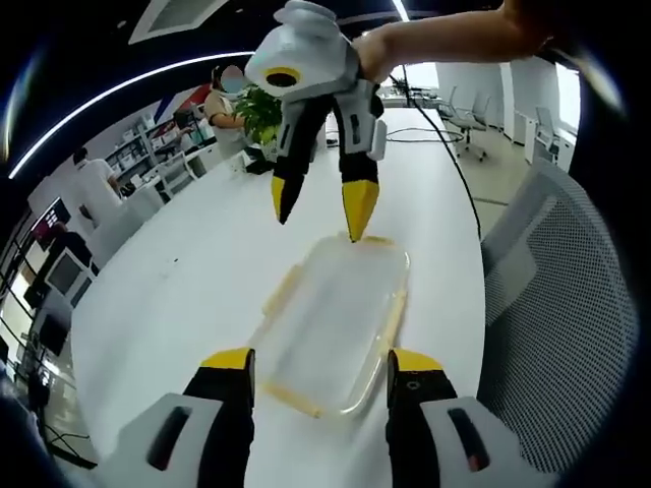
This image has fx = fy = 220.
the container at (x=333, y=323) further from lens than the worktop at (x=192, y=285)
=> No.
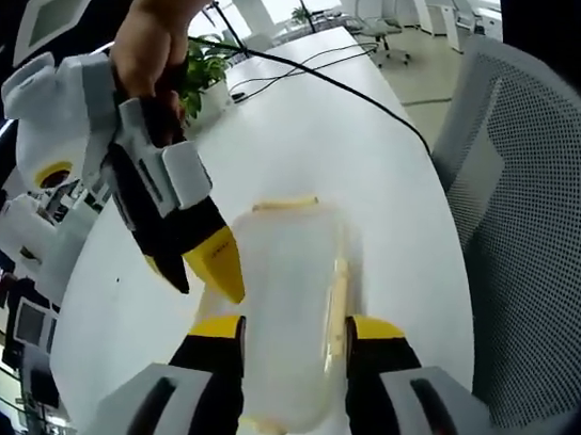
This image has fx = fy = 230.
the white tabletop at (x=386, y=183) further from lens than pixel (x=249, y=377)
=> Yes.
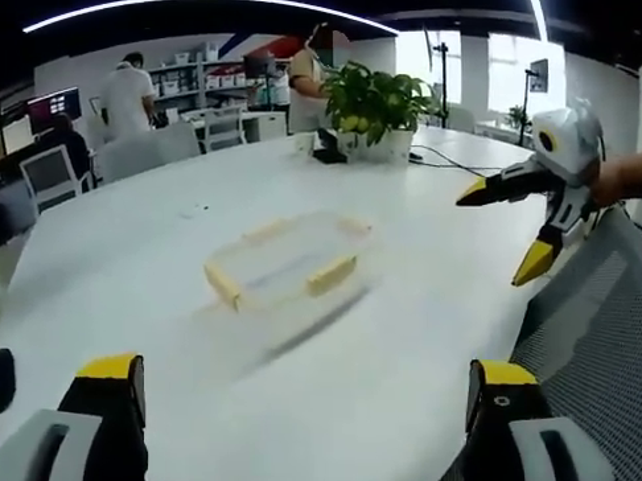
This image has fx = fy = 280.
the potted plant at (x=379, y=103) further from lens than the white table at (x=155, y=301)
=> Yes.
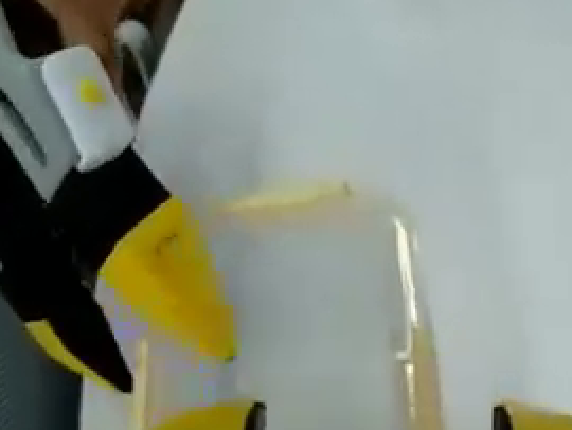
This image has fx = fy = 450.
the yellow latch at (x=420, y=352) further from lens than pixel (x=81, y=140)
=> Yes.
